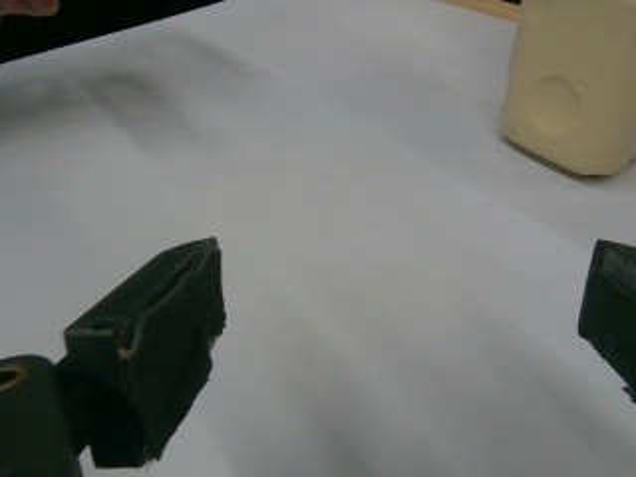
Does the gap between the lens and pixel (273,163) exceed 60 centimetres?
no
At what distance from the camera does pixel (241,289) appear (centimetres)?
22.2 centimetres
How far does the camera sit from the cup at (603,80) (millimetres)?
201 millimetres
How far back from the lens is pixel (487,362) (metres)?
0.177 metres
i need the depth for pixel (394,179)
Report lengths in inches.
10.5 inches
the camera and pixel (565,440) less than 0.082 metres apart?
no
